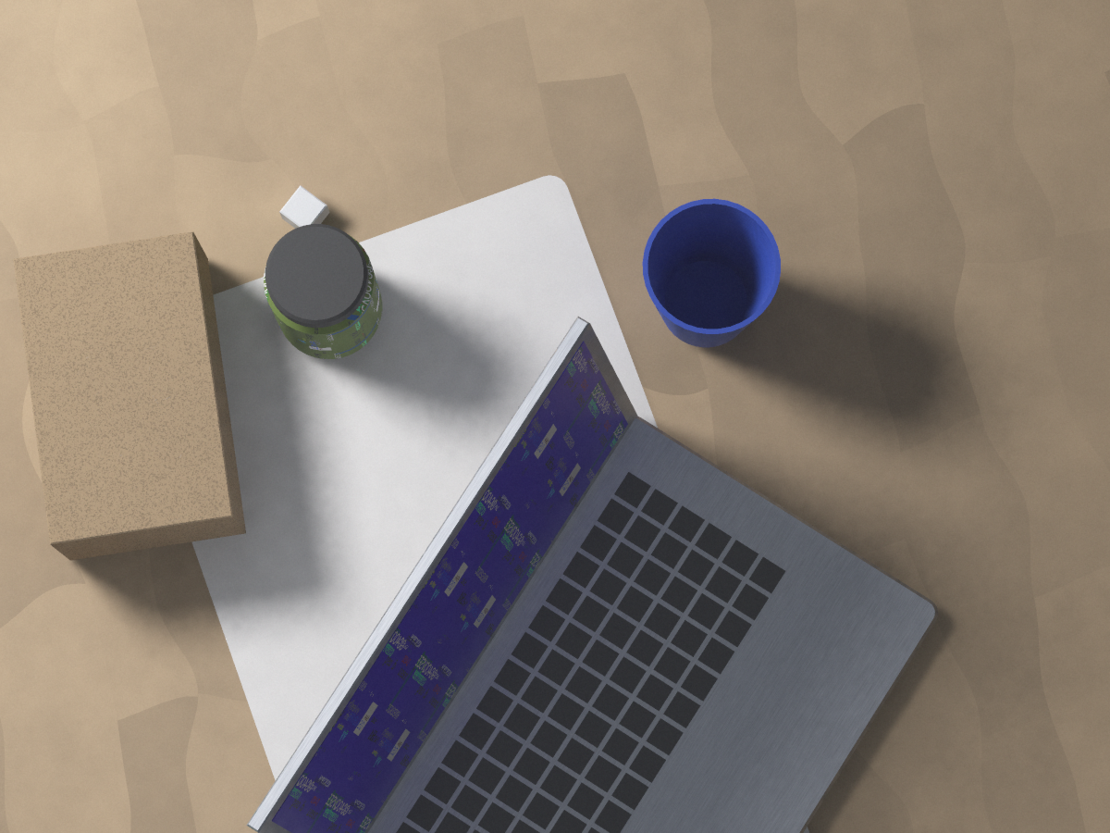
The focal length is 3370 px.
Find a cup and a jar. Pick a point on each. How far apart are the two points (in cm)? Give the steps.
Cup: pixel (710, 270), depth: about 204.9 cm
Jar: pixel (323, 292), depth: about 194.5 cm
Offset in the image plane: about 22.9 cm
Depth offset = 204.9 - 194.5 = 10.4 cm
Total distance = sqrt(offset in the image plane^2 + depth offset^2) = sqrt(22.9^2 + 10.4^2) = 25.2 cm
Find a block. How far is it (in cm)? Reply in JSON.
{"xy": [303, 209], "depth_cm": 204.1}
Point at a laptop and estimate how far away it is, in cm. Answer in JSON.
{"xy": [605, 646], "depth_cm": 200.3}
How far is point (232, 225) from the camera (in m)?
2.061
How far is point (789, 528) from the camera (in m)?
2.014
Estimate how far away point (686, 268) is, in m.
2.049
